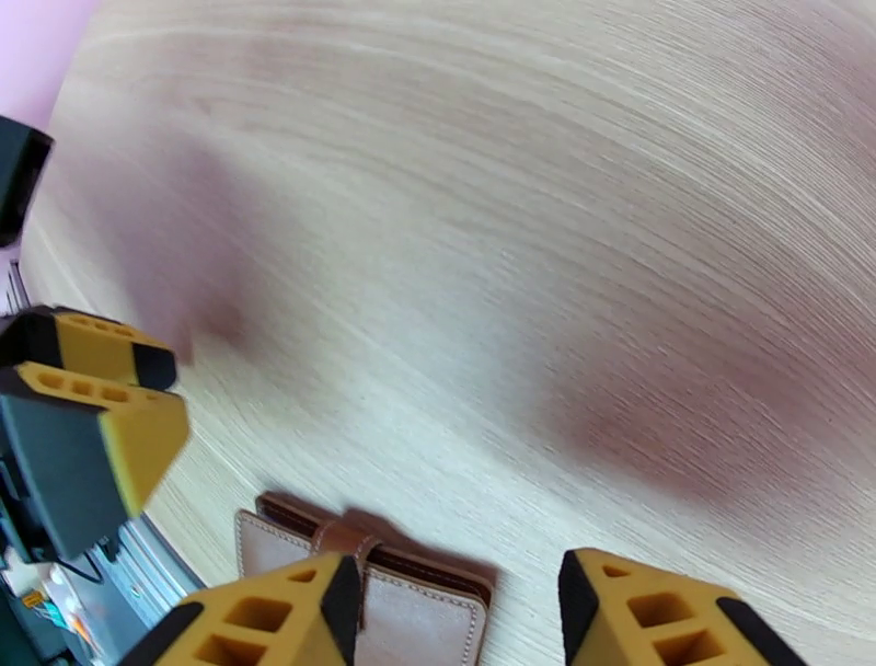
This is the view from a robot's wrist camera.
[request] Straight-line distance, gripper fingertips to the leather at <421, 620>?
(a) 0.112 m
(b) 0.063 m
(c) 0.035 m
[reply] b
